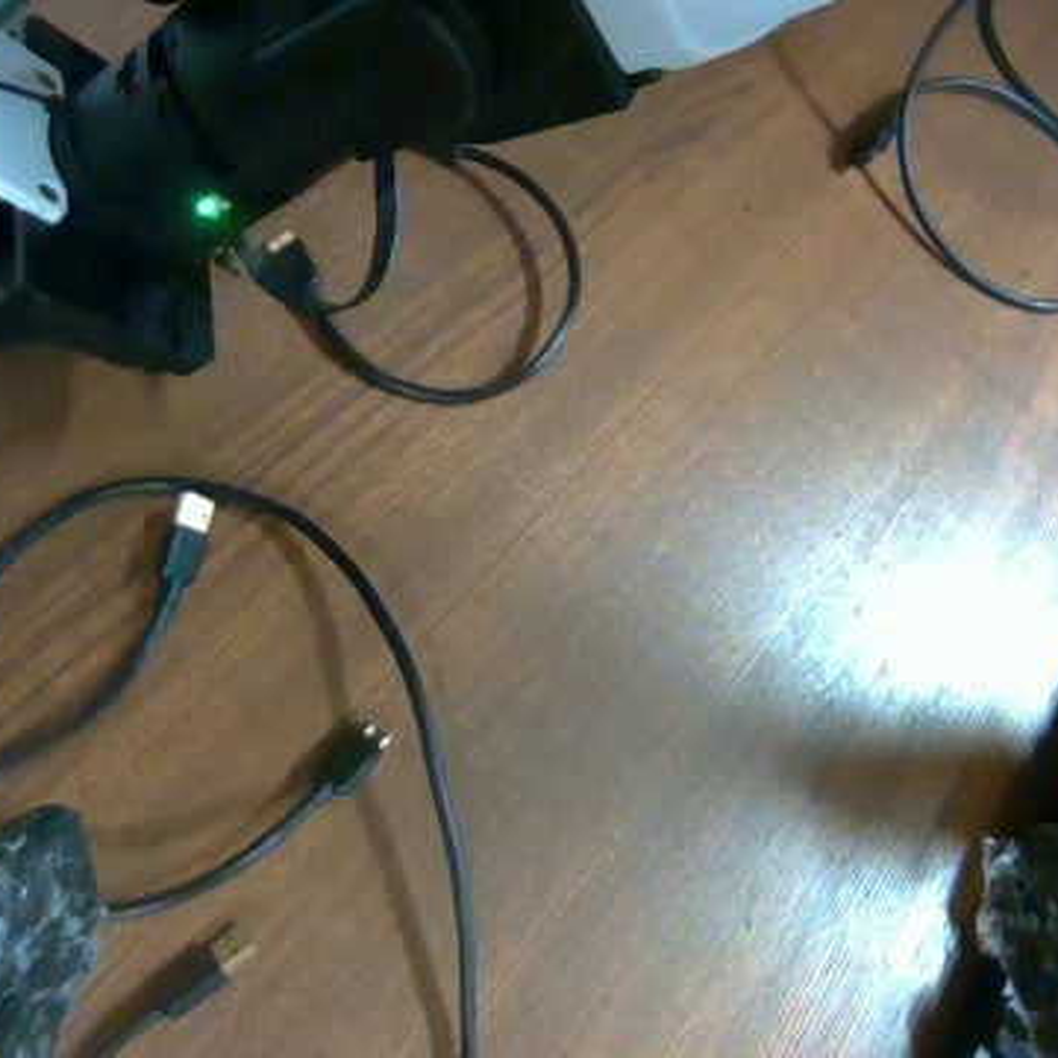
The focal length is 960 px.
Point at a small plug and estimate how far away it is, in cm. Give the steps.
Location: (362, 739)
Opposite edges: (335, 791), (368, 725)
Apparent size = sqrt((368 - 335)^2 + (791 - 725)^2) = 74 px
Real size: about 2.5 cm
Depth = focal length * real size / apparent size = 960 * 2.5 / 74 = 32.4 cm
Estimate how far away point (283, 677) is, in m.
0.342
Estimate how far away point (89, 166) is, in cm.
26.6
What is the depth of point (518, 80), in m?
0.206
